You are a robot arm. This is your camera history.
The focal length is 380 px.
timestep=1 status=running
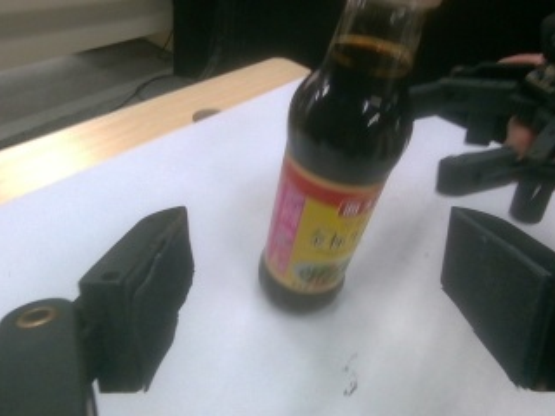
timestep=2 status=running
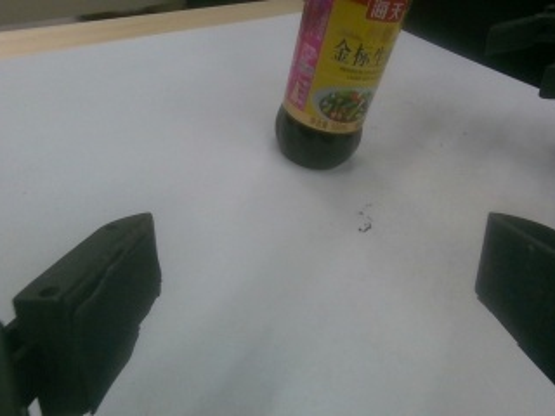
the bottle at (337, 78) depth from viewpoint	23.0 cm
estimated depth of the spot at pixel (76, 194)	22.3 cm
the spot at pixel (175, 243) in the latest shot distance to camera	21.2 cm
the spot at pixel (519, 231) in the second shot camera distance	8.2 cm
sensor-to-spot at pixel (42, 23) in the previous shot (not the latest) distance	129.3 cm
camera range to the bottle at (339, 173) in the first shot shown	19.0 cm
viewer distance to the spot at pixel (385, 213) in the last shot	26.4 cm
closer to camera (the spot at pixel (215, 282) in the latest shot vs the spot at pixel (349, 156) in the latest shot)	the spot at pixel (215, 282) in the latest shot
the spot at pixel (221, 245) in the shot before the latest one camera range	32.4 cm
